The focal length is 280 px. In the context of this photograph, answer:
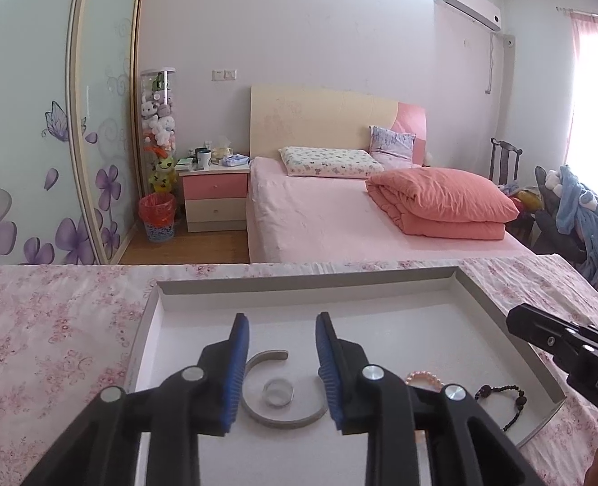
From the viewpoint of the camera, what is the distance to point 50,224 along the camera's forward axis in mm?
815

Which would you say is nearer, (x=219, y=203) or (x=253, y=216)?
(x=253, y=216)

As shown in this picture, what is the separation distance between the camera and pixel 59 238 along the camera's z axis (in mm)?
890

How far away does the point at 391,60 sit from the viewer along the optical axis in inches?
72.73

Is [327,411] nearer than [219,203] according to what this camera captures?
Yes

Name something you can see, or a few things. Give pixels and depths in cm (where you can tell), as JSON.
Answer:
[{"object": "small silver ring", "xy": [278, 392]}, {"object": "white tray", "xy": [374, 289], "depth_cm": 27.2}, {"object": "black bead bracelet", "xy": [504, 402]}, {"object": "silver open bangle", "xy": [284, 420]}]

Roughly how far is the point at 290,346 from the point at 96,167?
1.560m

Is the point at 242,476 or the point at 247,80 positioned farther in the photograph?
the point at 247,80

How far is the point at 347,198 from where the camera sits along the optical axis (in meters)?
1.417

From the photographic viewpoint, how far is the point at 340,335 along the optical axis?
0.232m

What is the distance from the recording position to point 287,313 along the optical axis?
0.248m

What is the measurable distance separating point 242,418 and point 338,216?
1.108m

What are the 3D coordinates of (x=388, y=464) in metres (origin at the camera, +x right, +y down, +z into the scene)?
(0.021, 0.048, 0.044)

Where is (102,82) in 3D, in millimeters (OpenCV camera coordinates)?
(-1104, -942, 1086)

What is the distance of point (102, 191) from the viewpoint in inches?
50.67

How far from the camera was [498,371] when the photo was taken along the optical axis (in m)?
0.192

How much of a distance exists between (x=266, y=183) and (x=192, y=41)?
127.8cm

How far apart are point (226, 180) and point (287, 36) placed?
3.932 ft
